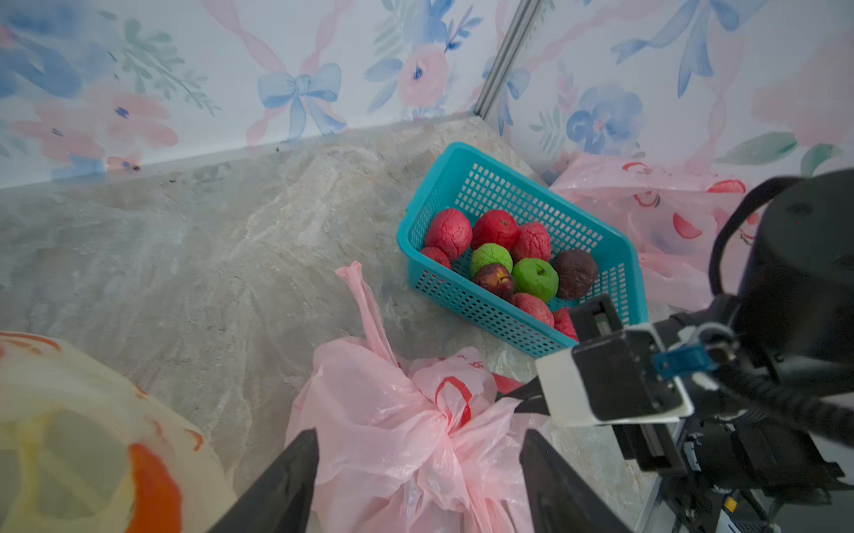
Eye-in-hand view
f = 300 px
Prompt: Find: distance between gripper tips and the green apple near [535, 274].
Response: Approx. 386 mm

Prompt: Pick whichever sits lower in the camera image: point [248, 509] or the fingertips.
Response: Point [248, 509]

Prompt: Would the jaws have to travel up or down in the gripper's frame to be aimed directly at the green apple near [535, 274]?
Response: Down

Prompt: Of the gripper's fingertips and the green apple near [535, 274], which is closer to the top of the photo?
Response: The green apple near [535, 274]

